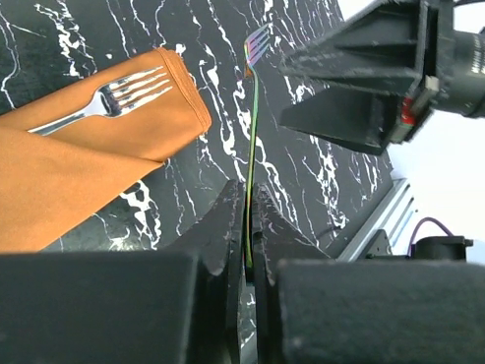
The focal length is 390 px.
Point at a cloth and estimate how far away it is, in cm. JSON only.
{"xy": [17, 188], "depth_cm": 22.5}
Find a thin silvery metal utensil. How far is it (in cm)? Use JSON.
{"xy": [124, 94], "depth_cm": 30.5}
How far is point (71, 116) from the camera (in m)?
0.268
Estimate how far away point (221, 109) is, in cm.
41.0
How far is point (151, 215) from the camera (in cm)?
31.6
